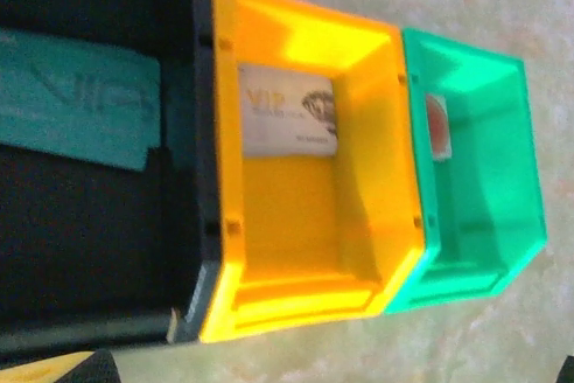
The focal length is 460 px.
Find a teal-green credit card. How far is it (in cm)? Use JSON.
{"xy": [58, 103], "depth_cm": 23.8}
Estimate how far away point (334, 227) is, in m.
0.33
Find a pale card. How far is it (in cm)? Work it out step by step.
Position in the image: (288, 124)
Opposite edges: (287, 69), (289, 156)
Span in the image = √((289 − 287)² + (156 − 69)²) = 87 px
Physical span ≈ 5.9 cm
Distance from the camera = focal length × physical span / span in the image = 460 × 5.9 / 87 = 31.2 cm
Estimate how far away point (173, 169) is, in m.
0.24
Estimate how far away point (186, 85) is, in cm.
22.5
